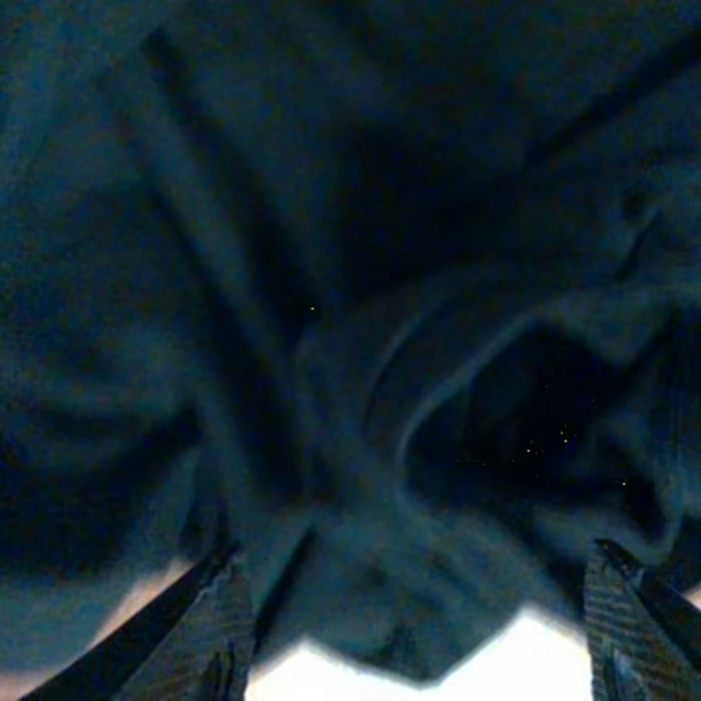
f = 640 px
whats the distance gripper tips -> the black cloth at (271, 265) 0.098 meters
